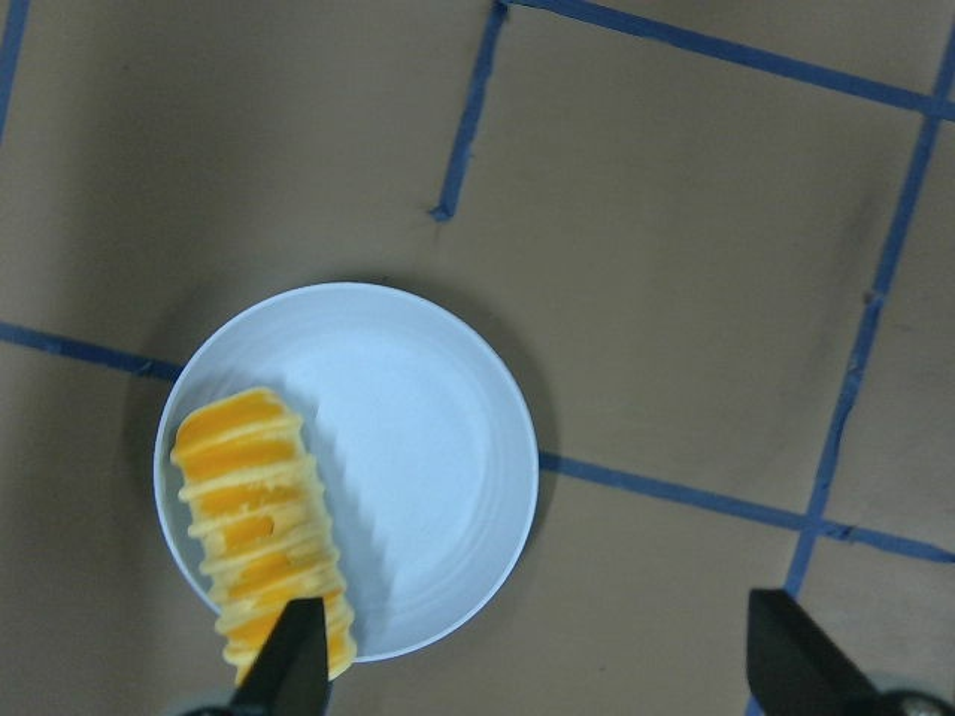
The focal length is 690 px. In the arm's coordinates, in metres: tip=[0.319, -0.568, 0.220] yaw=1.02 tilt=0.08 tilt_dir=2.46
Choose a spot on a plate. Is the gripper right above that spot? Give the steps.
Plate: at (420, 431)
Spot straight below the gripper: (500, 458)
Offset right in the picture ≈ -0.044 m
Offset up in the picture ≈ 0.015 m
Picture right, in the arm's axes = (cos(yaw), sin(yaw)) = (cos(1.02), sin(1.02)) = (0.523, 0.852)
Picture up, in the arm's axes = (-sin(yaw), cos(yaw)) = (-0.852, 0.523)
Move = offset right * picture right + offset up * picture up = -0.044 * (0.523, 0.852) + 0.015 * (-0.852, 0.523) = (-0.036, -0.030) m
Target = tip + move = (0.319, -0.568) + (-0.036, -0.030) = (0.283, -0.598) m
Length of the move = sqrt((-0.036)^2 + (-0.030)^2) = 0.047 m
Lined up (within 0.02 m)? 0.047 >= 0.02, so no
